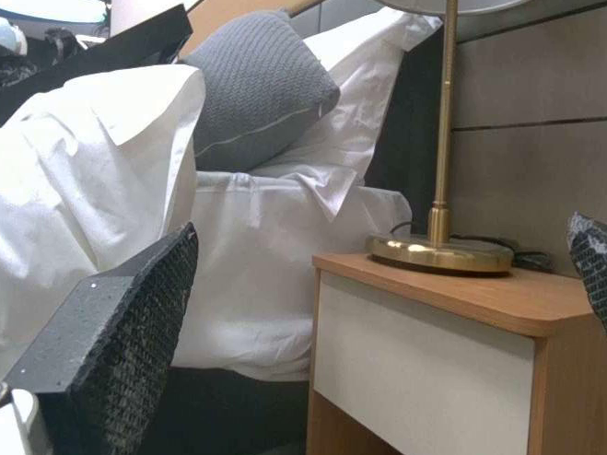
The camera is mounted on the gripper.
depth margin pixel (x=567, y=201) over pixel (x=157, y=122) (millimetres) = 101
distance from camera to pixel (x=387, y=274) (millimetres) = 548
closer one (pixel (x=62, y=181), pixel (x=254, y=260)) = pixel (x=62, y=181)
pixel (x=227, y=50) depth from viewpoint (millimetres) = 694
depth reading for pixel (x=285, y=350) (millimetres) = 659
